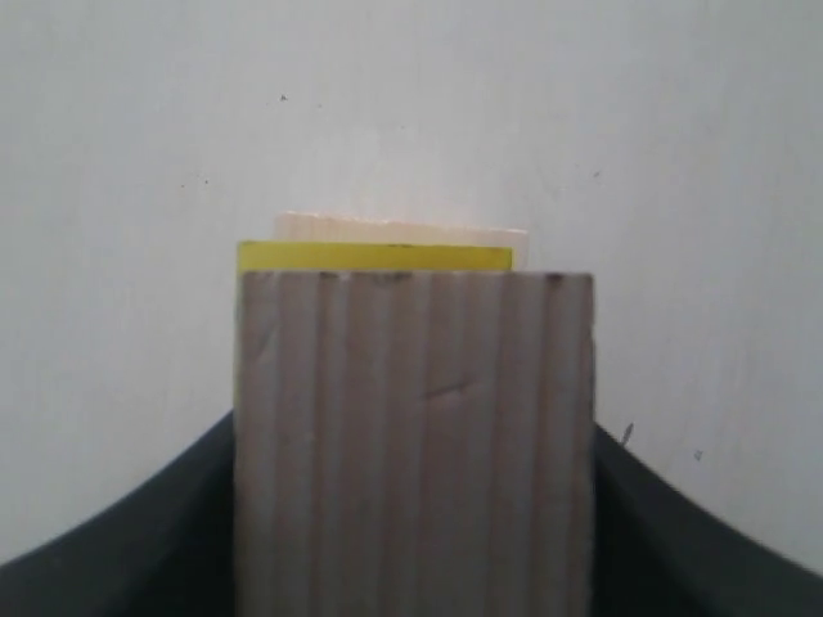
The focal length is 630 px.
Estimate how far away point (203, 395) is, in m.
0.272
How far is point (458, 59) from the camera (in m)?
0.275
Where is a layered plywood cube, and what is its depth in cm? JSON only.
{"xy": [416, 423], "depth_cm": 8.7}
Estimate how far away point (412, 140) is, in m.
0.274
